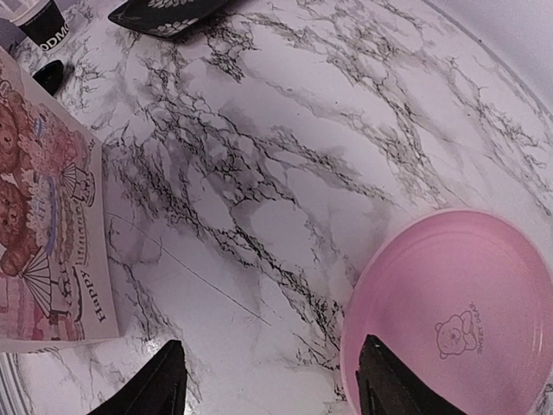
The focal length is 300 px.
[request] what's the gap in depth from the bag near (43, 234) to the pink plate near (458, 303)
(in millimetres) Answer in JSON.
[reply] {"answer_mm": 28}
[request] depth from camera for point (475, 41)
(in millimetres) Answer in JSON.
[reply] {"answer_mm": 302}
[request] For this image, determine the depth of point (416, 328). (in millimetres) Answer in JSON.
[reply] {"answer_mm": 195}
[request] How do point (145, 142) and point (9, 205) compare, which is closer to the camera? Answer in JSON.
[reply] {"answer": "point (9, 205)"}
